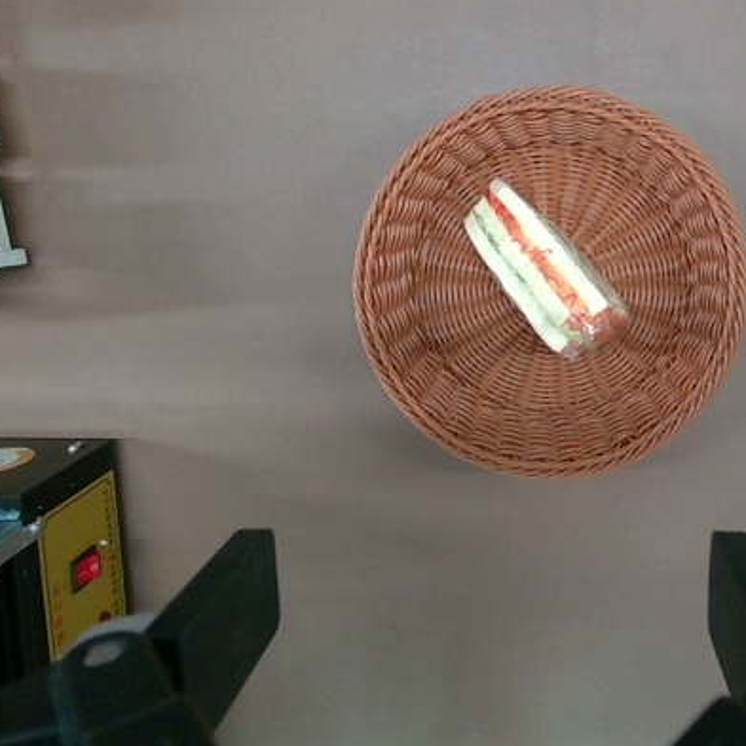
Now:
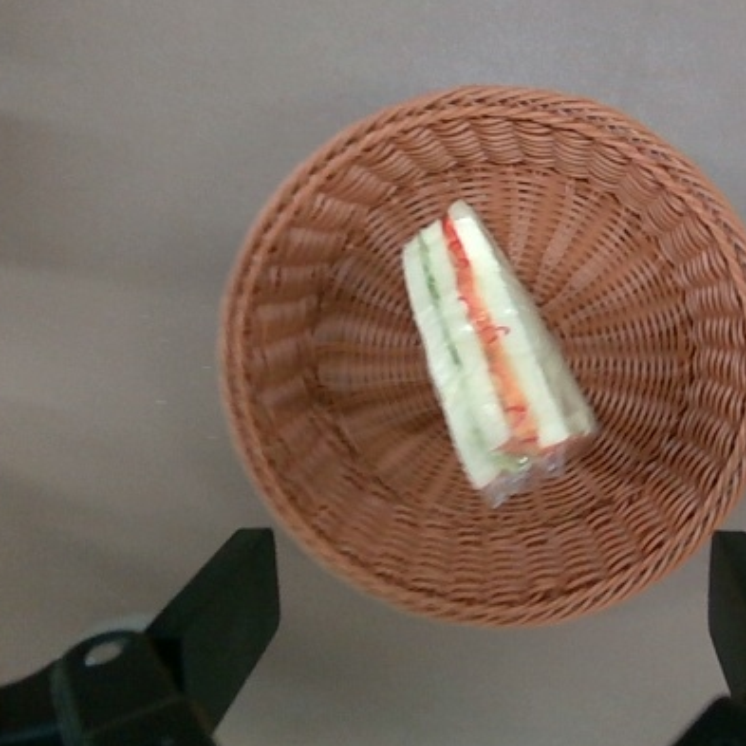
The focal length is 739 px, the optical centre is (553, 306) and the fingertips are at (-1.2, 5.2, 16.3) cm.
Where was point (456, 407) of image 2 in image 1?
[529, 306]
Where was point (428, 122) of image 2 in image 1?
[462, 129]
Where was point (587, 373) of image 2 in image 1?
[613, 278]
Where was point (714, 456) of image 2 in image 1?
[717, 314]
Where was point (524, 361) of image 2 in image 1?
[567, 266]
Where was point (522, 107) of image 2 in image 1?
[522, 102]
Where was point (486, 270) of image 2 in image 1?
[527, 216]
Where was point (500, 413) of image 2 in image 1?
[560, 301]
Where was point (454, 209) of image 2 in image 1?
[493, 185]
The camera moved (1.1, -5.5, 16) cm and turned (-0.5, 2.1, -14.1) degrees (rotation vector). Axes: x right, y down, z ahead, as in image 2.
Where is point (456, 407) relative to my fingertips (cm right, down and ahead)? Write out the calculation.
Same point in image 1: (529, 306)
Lens distortion: small
With the camera's turn undone = (529, 306) rotated by (0.5, -2.1, 14.1) degrees = (504, 290)
Parallax in y = 290 - 407 = -117 px
Pixels from centre = 290 - 306 = -16 px
Depth = (focal length * move down - pixels from centre * move ahead) / parallax = (739 * (-5.5) - (-16) * 16) / (-117) = (-4064.5 - (-256)) / (-117) = -3808.5 / (-117) = 32.6 cm
Right of the camera = (x - centre x) * depth / focal length = (456 - 553) * 32.6 / 739 = -4.3 cm
Down from the camera = (y - centre y) * depth / focal length = (407 - 306) * 32.6 / 739 = 4.5 cm
From the fingertips = (right, down, depth) - fingertips = (-4.3, 4.5, 32.6) - (-1.2, 5.2, 16.3) = (-3.1, -0.7, 16.3) cm
If I closed now, would that point be between the fingertips? no
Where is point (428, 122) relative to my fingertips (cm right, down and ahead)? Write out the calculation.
Same point in image 1: (462, 129)
Lens distortion: small
With the camera's turn undone = (462, 129) rotated by (0.5, -2.1, 14.1) degrees = (481, 101)
Parallax in x = 481 - 428 = 53 px
Pixels from centre = 481 - 553 = -72 px
Depth = (focal length * move right - pixels from centre * move ahead) / parallax = (739 * 1.1 - (-72) * 16) / 53 = (812.9 - (-1152)) / 53 = 1964.9 / 53 = 37.1 cm
Right of the camera = (x - centre x) * depth / focal length = (428 - 553) * 37.1 / 739 = -6.3 cm
Down from the camera = (y - centre y) * depth / focal length = (122 - 306) * 37.1 / 739 = -9.2 cm
From the fingertips = (right, down, depth) - fingertips = (-6.3, -9.2, 37.1) - (-1.2, 5.2, 16.3) = (-5.1, -14.4, 20.8) cm
If I closed now, would that point be between the fingertips? no
